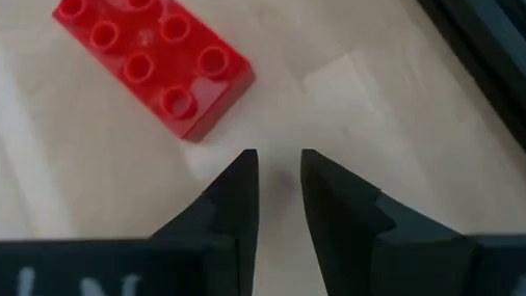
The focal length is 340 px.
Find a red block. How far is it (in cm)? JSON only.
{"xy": [187, 75], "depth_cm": 10.7}
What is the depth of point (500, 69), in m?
0.10
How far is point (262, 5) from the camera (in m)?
0.13
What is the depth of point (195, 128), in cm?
10.7
